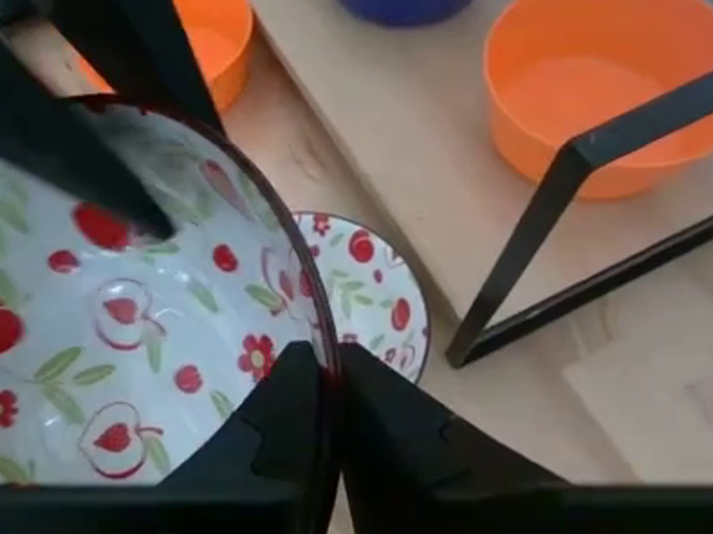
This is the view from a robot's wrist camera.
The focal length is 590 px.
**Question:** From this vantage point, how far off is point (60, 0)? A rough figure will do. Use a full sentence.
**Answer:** The distance from the camera to point (60, 0) comes out to 12 cm.

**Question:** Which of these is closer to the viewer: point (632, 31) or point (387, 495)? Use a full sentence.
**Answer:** Between point (632, 31) and point (387, 495), the lens is nearest to point (387, 495).

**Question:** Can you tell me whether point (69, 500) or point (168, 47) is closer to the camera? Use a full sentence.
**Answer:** Of point (69, 500) and point (168, 47), the shallower in depth is point (69, 500).

